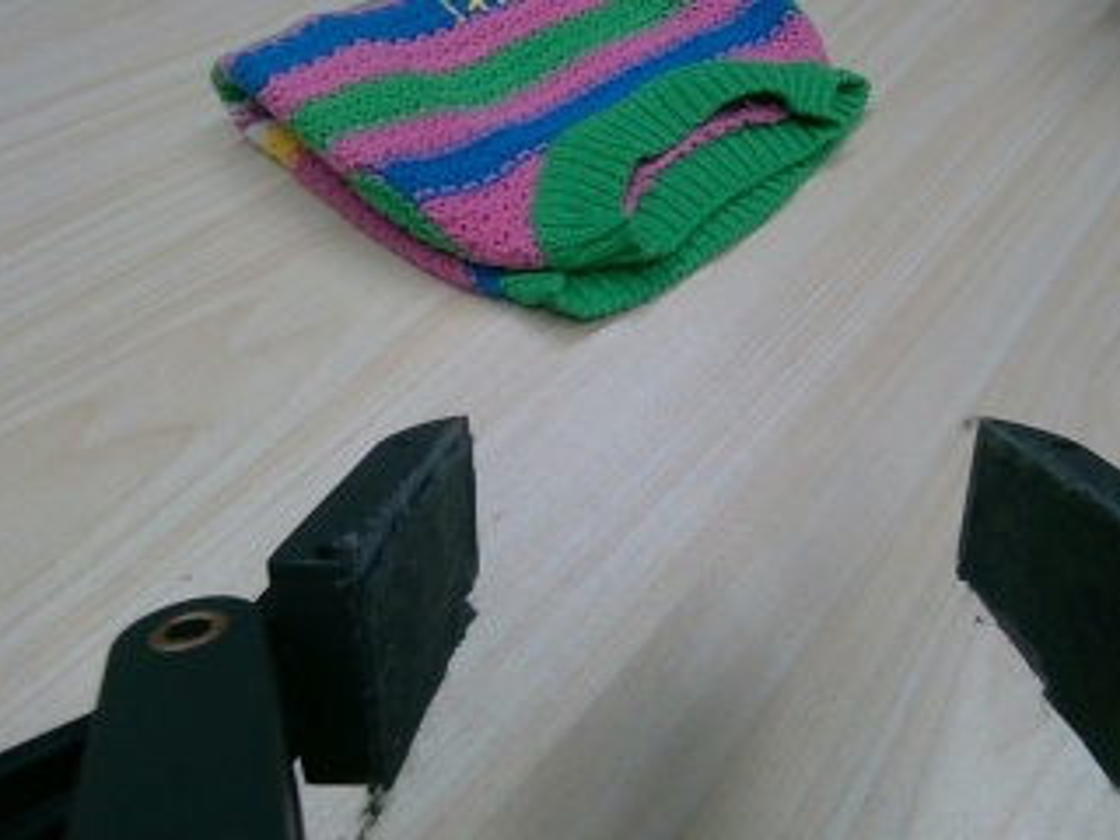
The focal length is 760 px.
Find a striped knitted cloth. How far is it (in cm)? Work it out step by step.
Position in the image: (554, 141)
Endpoints: (274, 159), (820, 159)
Span in the image = 820 - 274 = 546 px
Physical span ≈ 15.9 cm
Distance from the camera = focal length · physical span / span in the image = 760 · 15.9 / 546 = 22.1 cm
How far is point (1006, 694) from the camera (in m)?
0.14
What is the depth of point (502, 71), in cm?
22.8
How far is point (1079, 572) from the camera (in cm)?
7.9
